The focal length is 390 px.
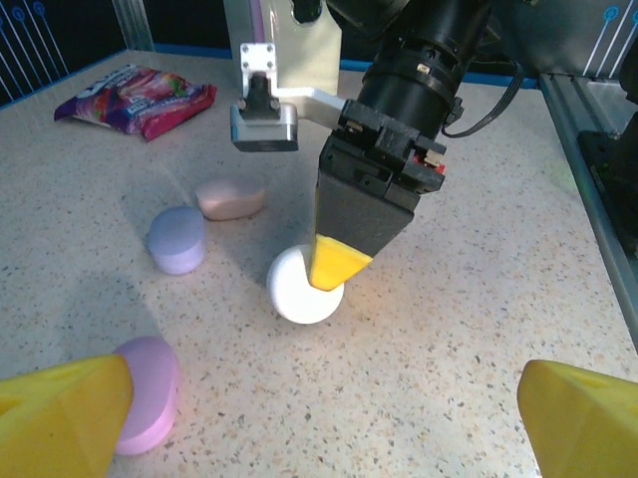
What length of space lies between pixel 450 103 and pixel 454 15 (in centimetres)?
4.7

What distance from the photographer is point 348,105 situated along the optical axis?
198mm

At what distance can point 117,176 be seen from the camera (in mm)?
391

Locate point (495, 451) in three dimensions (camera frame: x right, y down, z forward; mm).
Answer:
(92, 111, 199)

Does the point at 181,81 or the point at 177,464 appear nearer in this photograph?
the point at 177,464

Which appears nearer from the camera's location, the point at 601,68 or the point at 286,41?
the point at 286,41

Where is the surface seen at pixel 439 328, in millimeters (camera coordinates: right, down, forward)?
(79, 59, 256)

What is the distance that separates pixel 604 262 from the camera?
11.92 inches

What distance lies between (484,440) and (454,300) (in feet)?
0.31

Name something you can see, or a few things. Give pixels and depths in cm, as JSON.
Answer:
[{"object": "pink case", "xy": [229, 200], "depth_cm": 32.4}, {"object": "purple case", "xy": [147, 393], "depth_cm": 19.7}, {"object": "lilac-blue case", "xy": [178, 239], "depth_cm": 28.5}]

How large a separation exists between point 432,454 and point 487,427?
3.6 centimetres

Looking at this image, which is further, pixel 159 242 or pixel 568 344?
pixel 159 242

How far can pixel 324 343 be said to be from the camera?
249 millimetres

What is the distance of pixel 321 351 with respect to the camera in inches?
9.62

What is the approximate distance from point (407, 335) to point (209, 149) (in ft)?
0.99

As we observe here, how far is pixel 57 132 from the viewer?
0.46 meters

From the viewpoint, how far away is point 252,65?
21.7 centimetres

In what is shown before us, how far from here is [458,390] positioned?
0.22 metres
